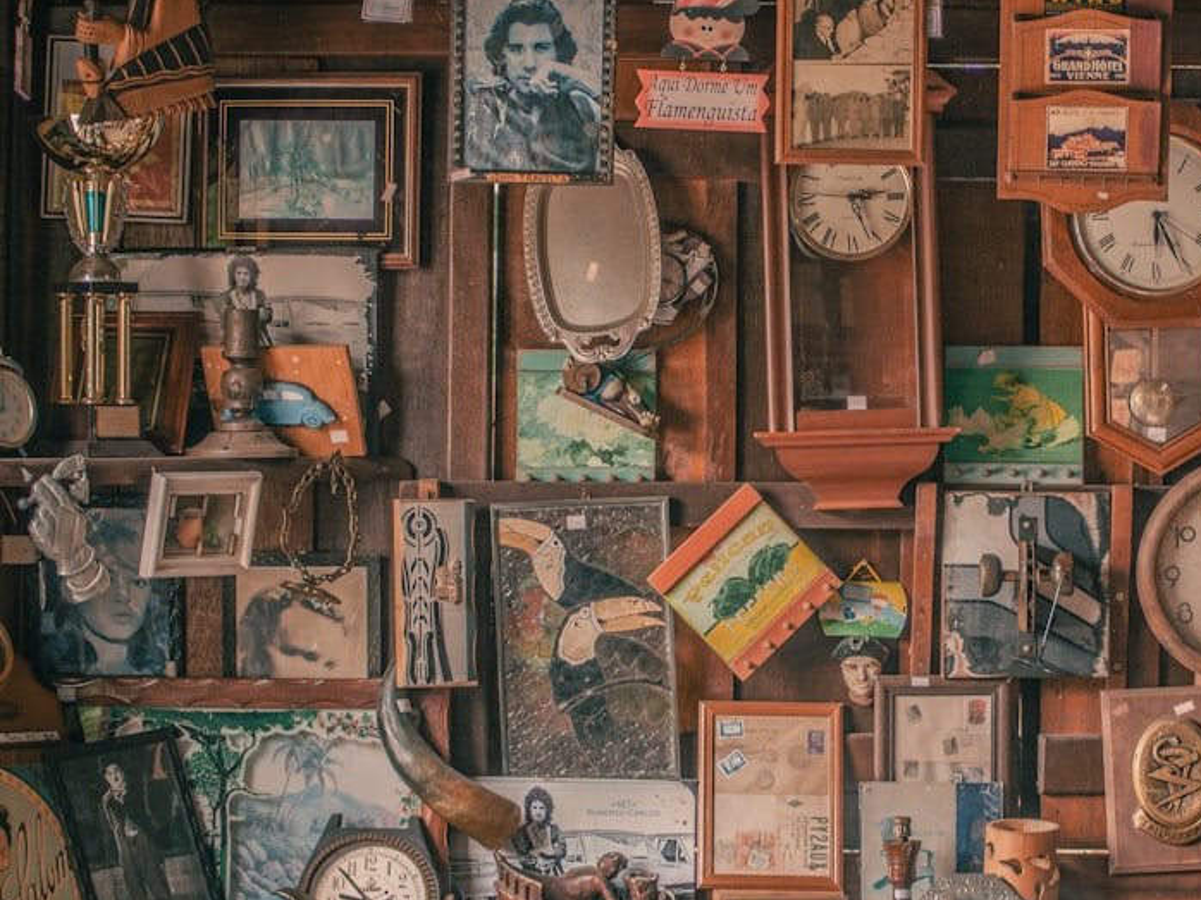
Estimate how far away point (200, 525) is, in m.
4.51
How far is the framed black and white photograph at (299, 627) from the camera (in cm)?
470.3
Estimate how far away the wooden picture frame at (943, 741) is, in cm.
467.2
